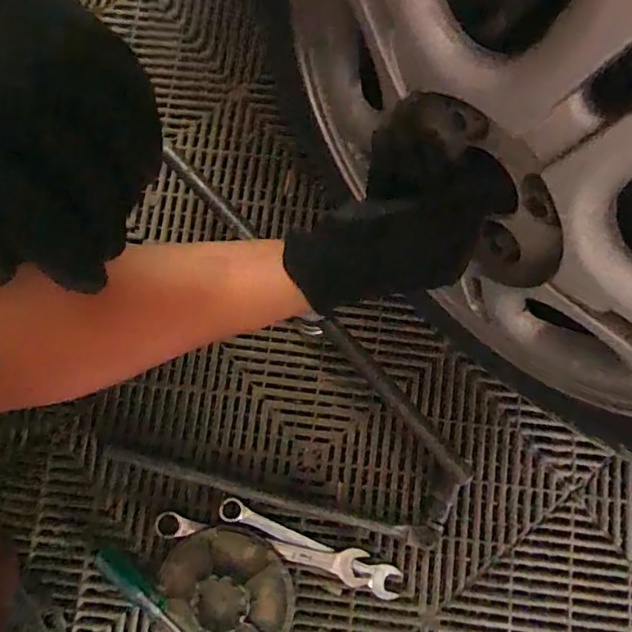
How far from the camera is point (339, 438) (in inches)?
22.97

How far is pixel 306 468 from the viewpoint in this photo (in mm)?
575

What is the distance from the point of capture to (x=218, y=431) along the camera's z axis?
0.578 meters

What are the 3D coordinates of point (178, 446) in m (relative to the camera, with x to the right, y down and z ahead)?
(-0.148, 0.140, 0.568)

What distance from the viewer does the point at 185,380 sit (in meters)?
0.585

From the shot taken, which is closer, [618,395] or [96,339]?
[96,339]

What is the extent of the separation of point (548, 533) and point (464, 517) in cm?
8.9

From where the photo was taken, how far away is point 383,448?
58.0 cm

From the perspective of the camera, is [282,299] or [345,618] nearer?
[282,299]

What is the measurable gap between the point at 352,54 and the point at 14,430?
49.7 centimetres

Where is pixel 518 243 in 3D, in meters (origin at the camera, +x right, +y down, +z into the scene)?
(0.141, -0.050, 0.367)

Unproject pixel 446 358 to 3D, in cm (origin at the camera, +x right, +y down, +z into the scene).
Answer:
(14.9, 4.9, 60.1)

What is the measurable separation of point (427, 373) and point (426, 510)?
145 mm

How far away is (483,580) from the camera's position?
550 mm

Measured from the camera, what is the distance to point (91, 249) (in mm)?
227

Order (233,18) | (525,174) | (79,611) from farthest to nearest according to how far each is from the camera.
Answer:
(233,18) > (79,611) > (525,174)

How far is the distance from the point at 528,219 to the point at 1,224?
0.294 meters

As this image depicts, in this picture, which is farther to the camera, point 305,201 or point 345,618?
point 305,201

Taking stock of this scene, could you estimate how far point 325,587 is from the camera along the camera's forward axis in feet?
1.816

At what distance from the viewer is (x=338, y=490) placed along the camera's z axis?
567mm

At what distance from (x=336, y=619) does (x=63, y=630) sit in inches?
10.80

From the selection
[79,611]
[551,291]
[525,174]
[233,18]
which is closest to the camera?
[525,174]

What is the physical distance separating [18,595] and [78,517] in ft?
0.273
